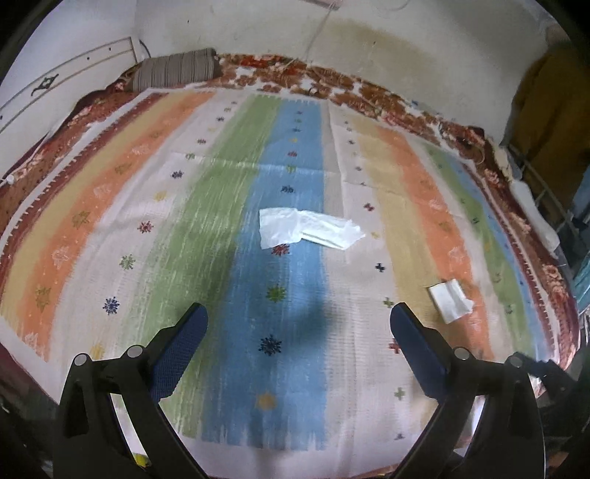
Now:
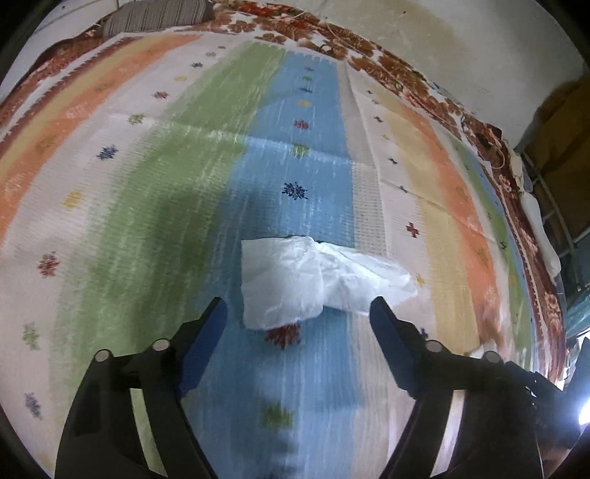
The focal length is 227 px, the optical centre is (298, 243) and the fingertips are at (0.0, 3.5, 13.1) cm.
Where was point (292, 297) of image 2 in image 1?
[283, 229]
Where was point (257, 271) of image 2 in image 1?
[266, 220]
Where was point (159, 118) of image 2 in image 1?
[205, 156]
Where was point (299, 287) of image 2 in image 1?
[287, 226]
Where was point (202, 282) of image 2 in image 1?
[239, 231]
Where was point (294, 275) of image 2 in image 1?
[284, 221]
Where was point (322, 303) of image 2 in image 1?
[300, 234]
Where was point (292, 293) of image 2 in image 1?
[283, 228]
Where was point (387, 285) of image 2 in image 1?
[343, 231]
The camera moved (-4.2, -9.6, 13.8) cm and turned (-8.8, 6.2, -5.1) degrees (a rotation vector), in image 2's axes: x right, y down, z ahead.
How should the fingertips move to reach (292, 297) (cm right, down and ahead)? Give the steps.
Match in image 1: (283, 229)
Lens distortion: small
With the camera's turn undone = (283, 229) rotated by (8.8, -6.2, 5.1) degrees = (260, 191)
Parallax in y = 191 - 297 = -106 px
Pixels from centre = 191 - 243 = -52 px
Depth = (focal length * move down - pixels from centre * move ahead) / parallax = (227 * (-9.6) - (-52) * 13.8) / (-106) = (-2179.2 - (-717.6)) / (-106) = -1461.6 / (-106) = 13.8 cm
Right of the camera = (x - centre x) * depth / focal length = (292 - 298) * 13.8 / 227 = -0.4 cm
Down from the camera = (y - centre y) * depth / focal length = (297 - 243) * 13.8 / 227 = 3.3 cm
Offset = (right, down, depth) - fingertips = (-0.4, 3.3, 13.8) - (0.0, 3.5, 13.1) = (-0.4, -0.2, 0.7) cm
Would the fingertips close on that exact spot? maybe
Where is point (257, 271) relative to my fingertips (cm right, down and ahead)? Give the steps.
Match in image 1: (266, 220)
Lens distortion: small
With the camera's turn undone = (266, 220) rotated by (8.8, -6.2, 5.1) degrees = (243, 179)
Parallax in y = 179 - 271 = -92 px
Pixels from centre = 179 - 243 = -64 px
Depth = (focal length * move down - pixels from centre * move ahead) / parallax = (227 * (-9.6) - (-64) * 13.8) / (-92) = (-2179.2 - (-883.2)) / (-92) = -1296 / (-92) = 14.1 cm
Right of the camera = (x - centre x) * depth / focal length = (257 - 298) * 14.1 / 227 = -2.5 cm
Down from the camera = (y - centre y) * depth / focal length = (271 - 243) * 14.1 / 227 = 1.7 cm
Offset = (right, down, depth) - fingertips = (-2.5, 1.7, 14.1) - (0.0, 3.5, 13.1) = (-2.5, -1.8, 1.0) cm
Would the fingertips close on that exact spot? maybe
